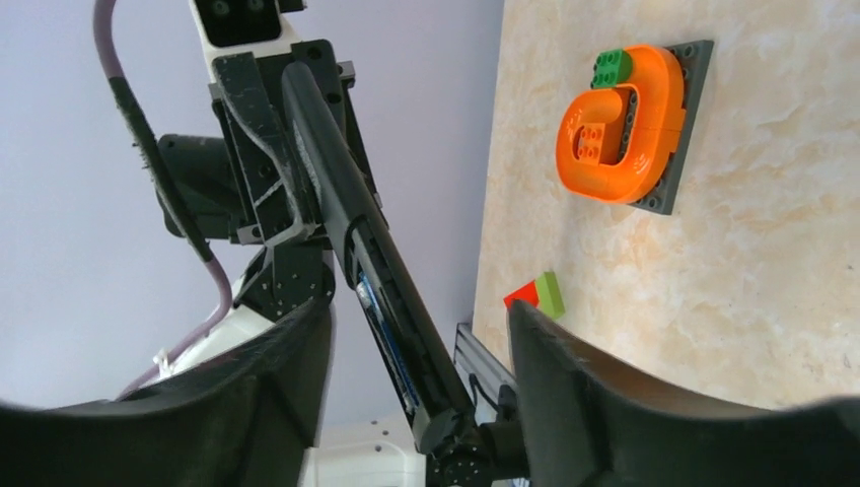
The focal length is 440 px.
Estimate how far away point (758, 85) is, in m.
0.278
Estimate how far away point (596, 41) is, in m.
0.443
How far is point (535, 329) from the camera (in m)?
0.113
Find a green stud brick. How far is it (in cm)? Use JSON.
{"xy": [614, 65], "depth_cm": 36.8}
